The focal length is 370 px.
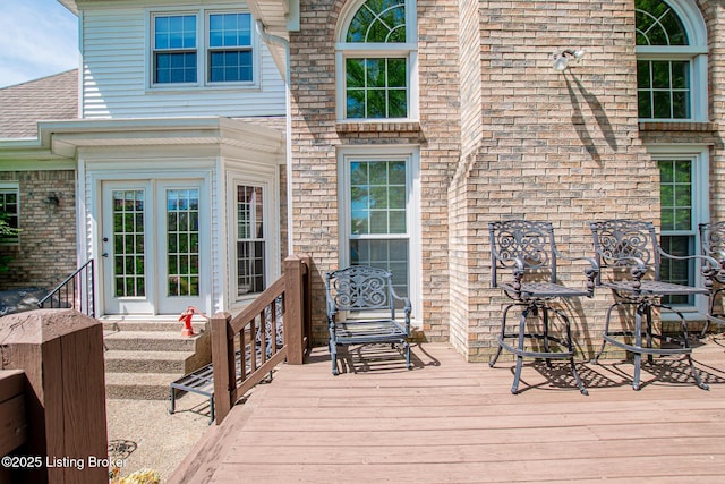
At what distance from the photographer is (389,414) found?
2627 millimetres

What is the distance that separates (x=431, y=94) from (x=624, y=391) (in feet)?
11.3

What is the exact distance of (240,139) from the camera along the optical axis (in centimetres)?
532

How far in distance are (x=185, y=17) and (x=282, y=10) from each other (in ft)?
12.1

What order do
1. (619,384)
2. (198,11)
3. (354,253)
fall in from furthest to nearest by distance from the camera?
(198,11) → (354,253) → (619,384)

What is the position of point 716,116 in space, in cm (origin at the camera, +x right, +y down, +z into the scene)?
(416, -148, 430)

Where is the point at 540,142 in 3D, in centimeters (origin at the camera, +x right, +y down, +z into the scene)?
(177, -99, 363)

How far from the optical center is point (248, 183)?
18.9 ft

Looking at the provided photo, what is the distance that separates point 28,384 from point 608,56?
15.8 ft

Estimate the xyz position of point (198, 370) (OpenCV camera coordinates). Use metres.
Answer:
(-2.13, 1.67, 4.77)

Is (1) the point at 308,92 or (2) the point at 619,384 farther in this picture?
(1) the point at 308,92

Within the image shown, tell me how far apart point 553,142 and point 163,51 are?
6692mm

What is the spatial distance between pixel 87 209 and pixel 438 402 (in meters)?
5.68

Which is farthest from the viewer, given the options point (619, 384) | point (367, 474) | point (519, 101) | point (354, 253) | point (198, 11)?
point (198, 11)

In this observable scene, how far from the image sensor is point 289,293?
3.48 m

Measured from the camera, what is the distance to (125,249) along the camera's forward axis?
555 centimetres

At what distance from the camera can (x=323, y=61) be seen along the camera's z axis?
167 inches

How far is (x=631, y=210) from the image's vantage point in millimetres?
3621

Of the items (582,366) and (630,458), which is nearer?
(630,458)

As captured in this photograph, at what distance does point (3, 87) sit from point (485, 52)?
10129mm

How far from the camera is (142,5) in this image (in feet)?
21.6

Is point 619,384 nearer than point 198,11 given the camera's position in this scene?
Yes

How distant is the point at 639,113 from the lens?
4.46 metres
